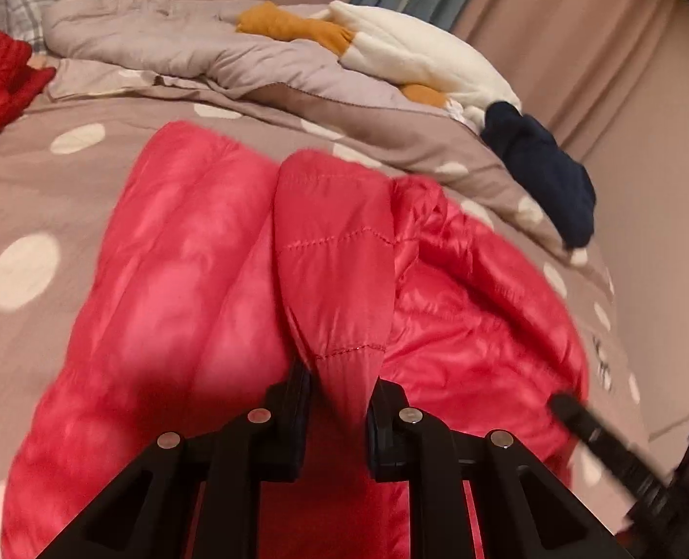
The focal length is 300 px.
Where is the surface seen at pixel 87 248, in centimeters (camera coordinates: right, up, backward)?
(-18.0, 2.2, -15.4)

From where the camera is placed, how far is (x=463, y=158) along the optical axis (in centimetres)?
39.1

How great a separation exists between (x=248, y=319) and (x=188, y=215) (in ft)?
0.176

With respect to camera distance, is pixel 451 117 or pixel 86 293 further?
pixel 451 117

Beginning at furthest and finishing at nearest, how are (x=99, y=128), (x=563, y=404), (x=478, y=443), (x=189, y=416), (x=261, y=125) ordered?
(x=261, y=125) > (x=99, y=128) > (x=563, y=404) > (x=189, y=416) > (x=478, y=443)

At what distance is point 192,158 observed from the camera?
0.448 feet

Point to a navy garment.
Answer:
[541, 166]

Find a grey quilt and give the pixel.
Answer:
(165, 40)

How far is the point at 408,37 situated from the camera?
43.3 centimetres

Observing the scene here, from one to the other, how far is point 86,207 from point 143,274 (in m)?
0.156

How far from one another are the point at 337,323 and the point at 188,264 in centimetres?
6.4

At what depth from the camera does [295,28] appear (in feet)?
1.416

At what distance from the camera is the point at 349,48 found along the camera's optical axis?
0.444m

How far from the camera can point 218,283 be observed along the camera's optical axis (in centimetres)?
11.1

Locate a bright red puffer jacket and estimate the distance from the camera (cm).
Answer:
(180, 250), 10.8 cm

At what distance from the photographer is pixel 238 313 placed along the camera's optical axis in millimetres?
111

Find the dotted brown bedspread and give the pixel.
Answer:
(24, 176)

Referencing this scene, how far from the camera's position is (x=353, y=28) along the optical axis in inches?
16.78

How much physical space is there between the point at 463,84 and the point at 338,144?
353mm

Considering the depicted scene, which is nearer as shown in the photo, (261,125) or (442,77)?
(261,125)

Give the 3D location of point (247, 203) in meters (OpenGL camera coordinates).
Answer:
(-0.044, 0.035, -0.130)
